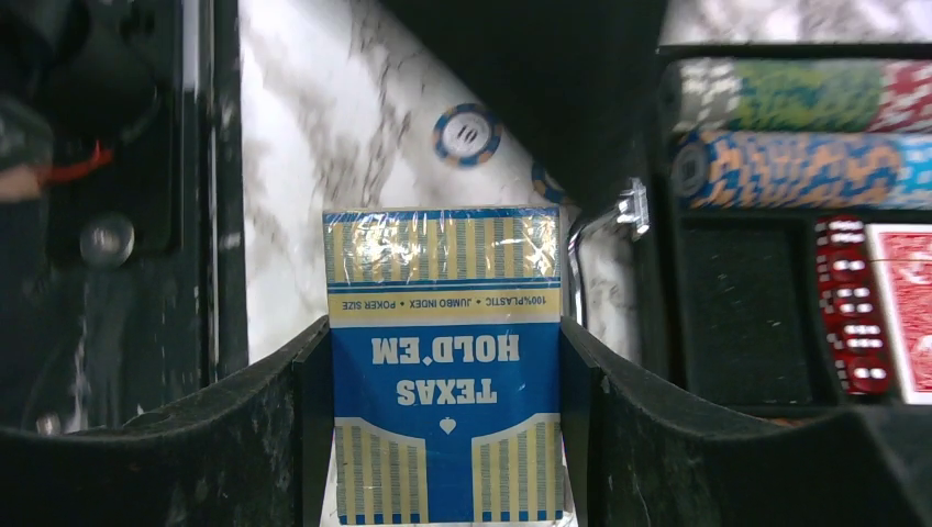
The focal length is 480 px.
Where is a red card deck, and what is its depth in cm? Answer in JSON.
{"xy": [898, 242], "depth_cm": 24.2}
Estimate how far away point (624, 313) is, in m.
0.259
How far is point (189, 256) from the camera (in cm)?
26.9
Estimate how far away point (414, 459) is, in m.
0.131
